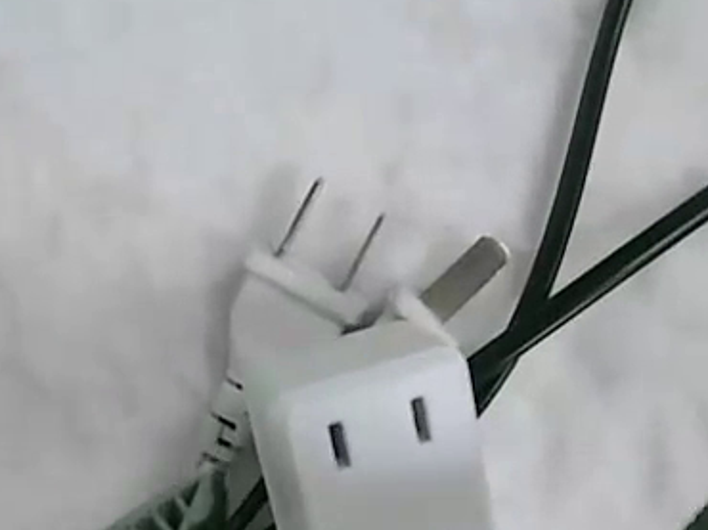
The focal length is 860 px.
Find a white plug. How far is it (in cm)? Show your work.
Position in the image: (362, 416)
Endpoints: (278, 523), (482, 472)
Apparent size = √((482 - 278)² + (523 - 472)²) = 210 px
Physical size ≈ 3.1 cm
Depth = focal length × physical size / apparent size = 860 × 3.1 / 210 = 12.7 cm
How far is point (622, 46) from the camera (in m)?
0.15
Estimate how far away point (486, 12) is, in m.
0.15
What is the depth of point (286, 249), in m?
0.16
